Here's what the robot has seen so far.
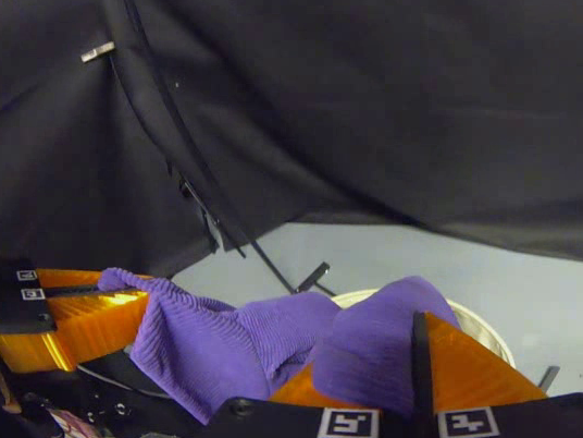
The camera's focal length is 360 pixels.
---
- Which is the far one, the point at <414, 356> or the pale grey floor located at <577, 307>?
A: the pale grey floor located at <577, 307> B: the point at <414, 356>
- A: the pale grey floor located at <577, 307>
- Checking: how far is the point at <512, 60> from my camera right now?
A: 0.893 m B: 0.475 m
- B: 0.475 m
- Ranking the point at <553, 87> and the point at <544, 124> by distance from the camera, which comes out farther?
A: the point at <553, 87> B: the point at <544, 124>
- B: the point at <544, 124>
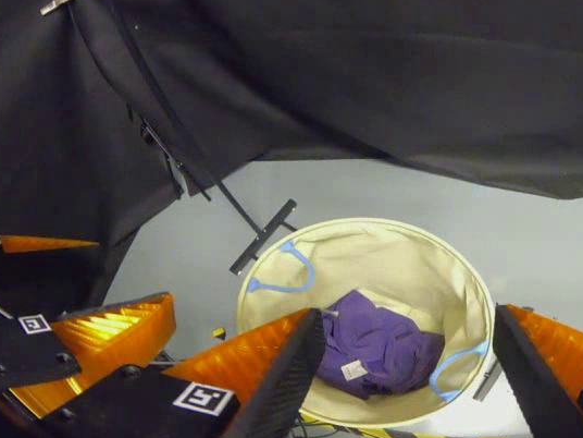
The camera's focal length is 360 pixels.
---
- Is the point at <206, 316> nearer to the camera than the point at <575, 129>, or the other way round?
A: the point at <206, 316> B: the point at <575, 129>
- B: the point at <575, 129>
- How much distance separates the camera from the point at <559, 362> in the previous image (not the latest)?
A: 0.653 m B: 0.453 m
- A: 0.653 m
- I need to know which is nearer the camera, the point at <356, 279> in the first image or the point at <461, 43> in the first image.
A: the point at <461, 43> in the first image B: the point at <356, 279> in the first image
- A: the point at <461, 43> in the first image
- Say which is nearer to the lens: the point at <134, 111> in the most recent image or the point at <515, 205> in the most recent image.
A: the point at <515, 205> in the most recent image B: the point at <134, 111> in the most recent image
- A: the point at <515, 205> in the most recent image
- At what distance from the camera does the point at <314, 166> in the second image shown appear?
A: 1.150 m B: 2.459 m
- A: 1.150 m
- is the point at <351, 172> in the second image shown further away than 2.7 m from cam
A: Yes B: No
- B: No
